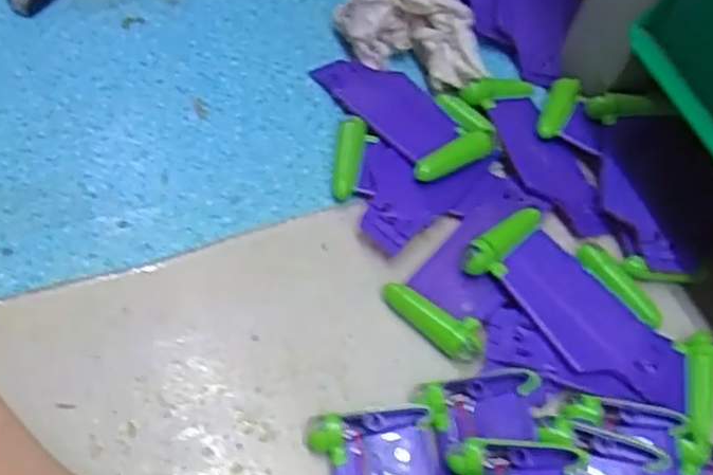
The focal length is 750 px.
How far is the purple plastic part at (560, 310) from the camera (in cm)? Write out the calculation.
Opposite edges: (490, 226), (683, 411)
Physical span ~ 10.5 cm
Span in the image = sqrt((683 - 490)**2 + (411 - 226)**2) = 267 px
Distance from the camera = focal length * physical span / span in the image = 750 * 10.5 / 267 = 29.5 cm
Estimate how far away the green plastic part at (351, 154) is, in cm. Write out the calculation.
Opposite edges: (362, 120), (334, 199)
Physical span ~ 3.7 cm
Span in the image = sqrt((362 - 334)**2 + (199 - 120)**2) = 84 px
Distance from the camera = focal length * physical span / span in the image = 750 * 3.7 / 84 = 33.0 cm
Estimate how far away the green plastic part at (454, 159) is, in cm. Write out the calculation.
Opposite edges: (413, 174), (493, 136)
Physical span ~ 3.8 cm
Span in the image = sqrt((493 - 413)**2 + (174 - 136)**2) = 89 px
Distance from the camera = focal length * physical span / span in the image = 750 * 3.8 / 89 = 32.0 cm
